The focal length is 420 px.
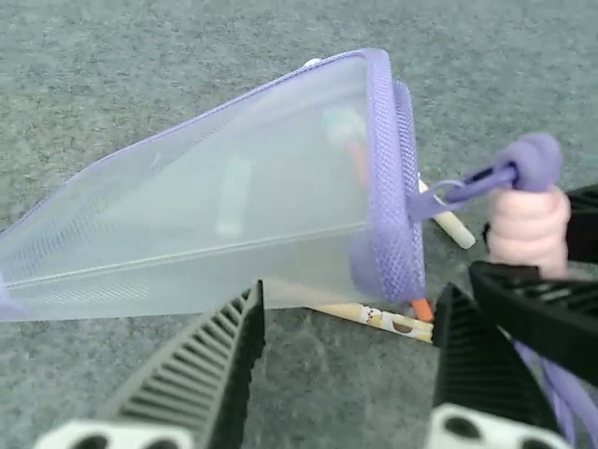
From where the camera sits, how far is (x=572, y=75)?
437mm

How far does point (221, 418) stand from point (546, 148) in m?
0.090

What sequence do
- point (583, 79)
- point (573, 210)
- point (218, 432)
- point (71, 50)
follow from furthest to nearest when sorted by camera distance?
1. point (583, 79)
2. point (71, 50)
3. point (573, 210)
4. point (218, 432)

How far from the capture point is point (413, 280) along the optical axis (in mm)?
119

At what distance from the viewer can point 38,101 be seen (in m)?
0.302

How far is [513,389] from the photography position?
86mm

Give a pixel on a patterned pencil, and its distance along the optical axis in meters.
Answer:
[377,317], 0.255 meters

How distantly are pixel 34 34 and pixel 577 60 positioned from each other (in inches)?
20.66

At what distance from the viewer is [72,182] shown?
0.273m

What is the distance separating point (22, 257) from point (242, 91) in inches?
7.79

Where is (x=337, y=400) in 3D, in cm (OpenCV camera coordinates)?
(2.2, 9.8, 23.6)

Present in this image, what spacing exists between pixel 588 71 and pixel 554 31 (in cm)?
6.6

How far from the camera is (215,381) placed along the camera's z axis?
0.083 m

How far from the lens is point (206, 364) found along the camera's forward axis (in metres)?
0.088

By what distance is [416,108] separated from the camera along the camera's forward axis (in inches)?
14.54

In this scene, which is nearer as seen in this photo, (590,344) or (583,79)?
(590,344)

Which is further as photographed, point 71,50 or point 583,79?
point 583,79

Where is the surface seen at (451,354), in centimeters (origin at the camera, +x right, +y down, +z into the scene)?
(3.6, 3.0, 9.8)
